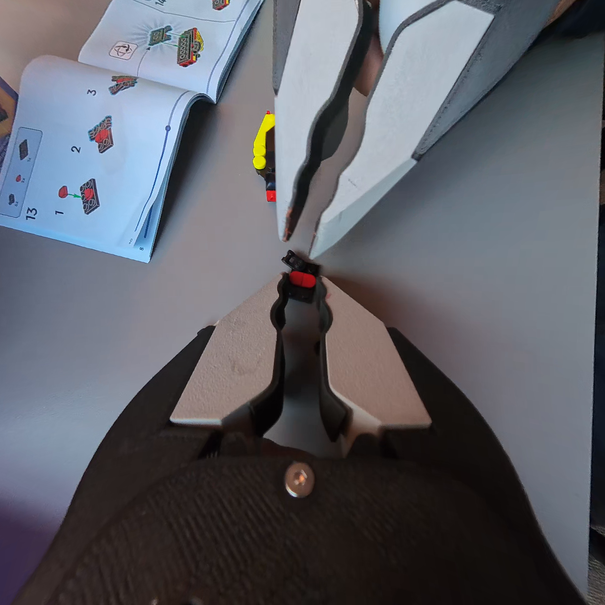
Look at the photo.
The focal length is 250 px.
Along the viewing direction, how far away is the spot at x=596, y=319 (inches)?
approx. 7.8in

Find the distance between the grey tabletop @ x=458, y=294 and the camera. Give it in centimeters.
approx. 15.8cm

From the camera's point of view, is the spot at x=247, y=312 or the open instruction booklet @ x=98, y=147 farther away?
the open instruction booklet @ x=98, y=147

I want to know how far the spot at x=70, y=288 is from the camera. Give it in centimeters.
approx. 14.7cm

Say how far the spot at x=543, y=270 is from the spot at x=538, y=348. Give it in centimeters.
approx. 5.1cm

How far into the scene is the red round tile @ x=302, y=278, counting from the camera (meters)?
approx. 0.148m

